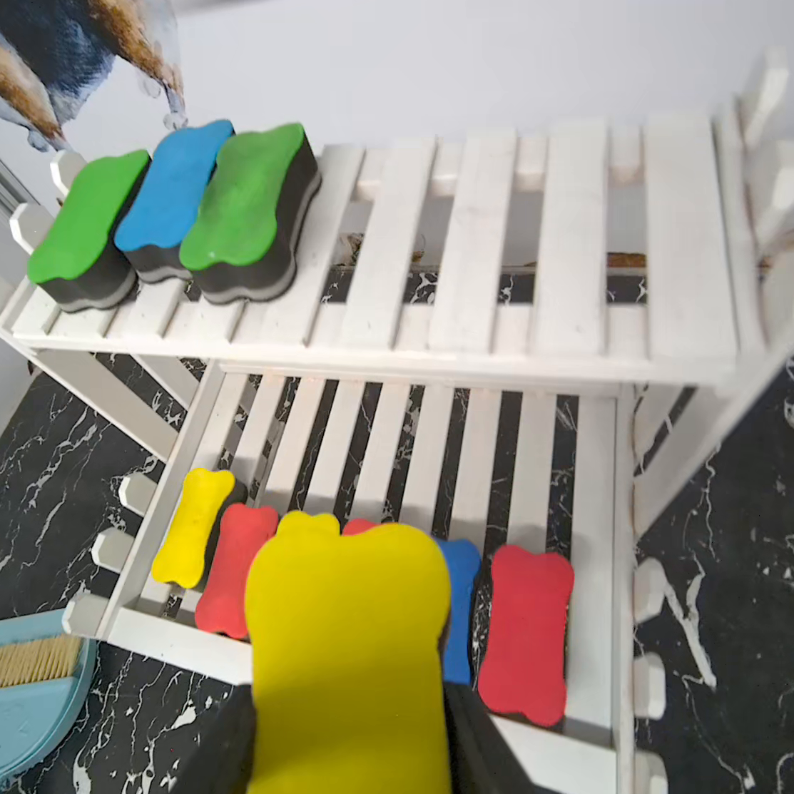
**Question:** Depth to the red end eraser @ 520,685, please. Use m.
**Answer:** 0.215 m

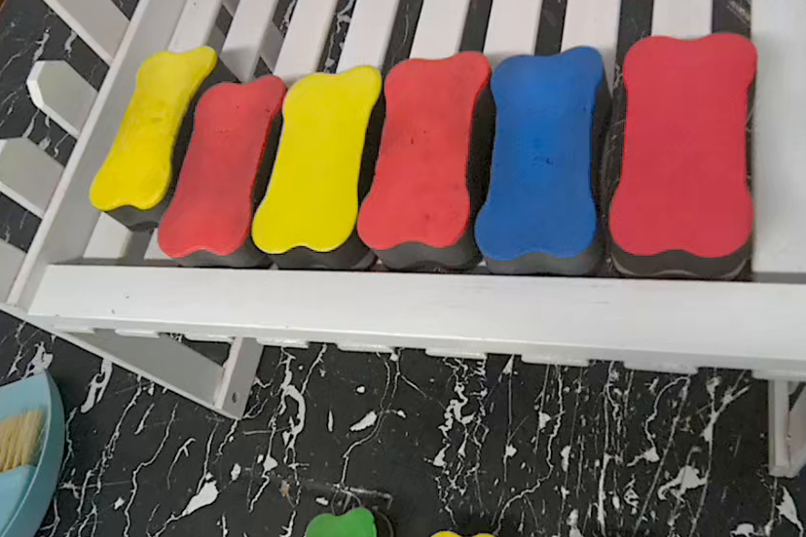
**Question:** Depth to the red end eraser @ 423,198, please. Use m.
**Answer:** 0.202 m

